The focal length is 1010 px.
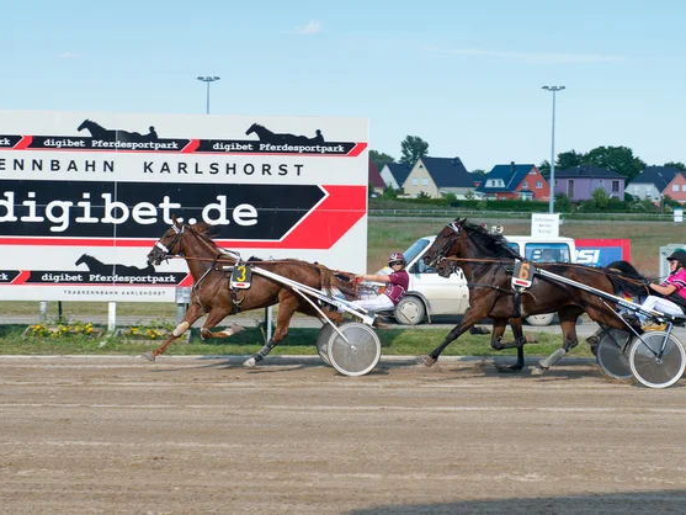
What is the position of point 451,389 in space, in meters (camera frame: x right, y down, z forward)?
(1.20, 1.47, 11.19)

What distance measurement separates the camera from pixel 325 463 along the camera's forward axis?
7578 millimetres

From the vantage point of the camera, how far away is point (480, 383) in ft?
38.2

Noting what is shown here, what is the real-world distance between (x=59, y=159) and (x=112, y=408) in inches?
248

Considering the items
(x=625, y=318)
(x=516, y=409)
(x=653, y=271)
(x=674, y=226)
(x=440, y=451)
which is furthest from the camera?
(x=674, y=226)

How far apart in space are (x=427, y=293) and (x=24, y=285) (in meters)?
8.14

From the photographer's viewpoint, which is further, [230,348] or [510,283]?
[230,348]

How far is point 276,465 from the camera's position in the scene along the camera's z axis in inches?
296

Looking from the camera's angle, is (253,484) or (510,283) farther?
(510,283)

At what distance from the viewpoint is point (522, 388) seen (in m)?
11.3

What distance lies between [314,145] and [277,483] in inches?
346

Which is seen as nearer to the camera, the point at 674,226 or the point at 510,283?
the point at 510,283

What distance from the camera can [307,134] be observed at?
597 inches

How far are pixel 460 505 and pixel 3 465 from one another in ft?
11.1

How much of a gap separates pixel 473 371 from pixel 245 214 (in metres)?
4.48

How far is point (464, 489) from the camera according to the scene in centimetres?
687

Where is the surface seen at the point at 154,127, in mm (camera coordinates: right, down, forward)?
(-2825, -1948, 15103)

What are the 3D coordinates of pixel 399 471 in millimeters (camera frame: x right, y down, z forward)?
(411, 1552, 7316)

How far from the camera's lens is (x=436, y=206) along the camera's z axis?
67746mm

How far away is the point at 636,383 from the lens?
11764 mm

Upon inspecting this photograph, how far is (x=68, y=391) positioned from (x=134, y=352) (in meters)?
3.57

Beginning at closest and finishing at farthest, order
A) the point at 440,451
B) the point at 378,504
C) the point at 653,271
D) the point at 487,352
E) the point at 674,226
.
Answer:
1. the point at 378,504
2. the point at 440,451
3. the point at 487,352
4. the point at 653,271
5. the point at 674,226

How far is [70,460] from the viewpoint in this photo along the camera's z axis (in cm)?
758
